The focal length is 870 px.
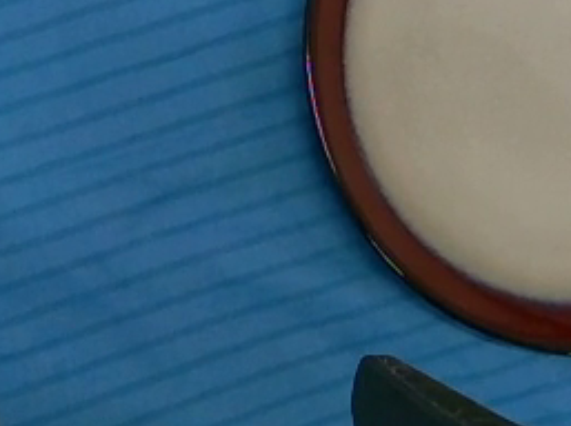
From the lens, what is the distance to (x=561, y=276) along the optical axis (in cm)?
31.8

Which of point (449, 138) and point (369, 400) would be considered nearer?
point (369, 400)

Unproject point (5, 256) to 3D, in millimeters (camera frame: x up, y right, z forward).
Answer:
(-14, -93, 281)

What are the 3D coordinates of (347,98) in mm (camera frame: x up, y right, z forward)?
(38, 20, 303)

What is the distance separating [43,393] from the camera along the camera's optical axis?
28.1 centimetres

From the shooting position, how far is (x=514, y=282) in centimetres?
31.5

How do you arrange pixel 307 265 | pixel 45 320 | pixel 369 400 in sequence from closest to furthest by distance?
pixel 369 400 < pixel 45 320 < pixel 307 265

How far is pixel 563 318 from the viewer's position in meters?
0.31

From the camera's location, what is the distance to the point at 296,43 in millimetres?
306

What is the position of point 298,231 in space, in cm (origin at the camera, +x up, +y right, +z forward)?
(-0.7, 0.4, 30.3)

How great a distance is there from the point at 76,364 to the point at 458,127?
0.15 metres

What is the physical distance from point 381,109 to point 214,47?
0.197ft

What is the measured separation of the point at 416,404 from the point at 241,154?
0.19 m

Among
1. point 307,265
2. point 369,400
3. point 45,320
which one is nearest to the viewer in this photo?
point 369,400

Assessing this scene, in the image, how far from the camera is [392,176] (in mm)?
307

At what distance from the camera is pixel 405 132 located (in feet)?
1.01

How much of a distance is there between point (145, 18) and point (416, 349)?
146mm

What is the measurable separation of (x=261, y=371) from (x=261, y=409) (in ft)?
0.04

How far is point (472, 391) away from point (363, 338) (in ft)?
0.14

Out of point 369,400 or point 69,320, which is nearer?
point 369,400

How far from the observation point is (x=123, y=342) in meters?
0.29

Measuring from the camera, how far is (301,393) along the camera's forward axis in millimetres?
301
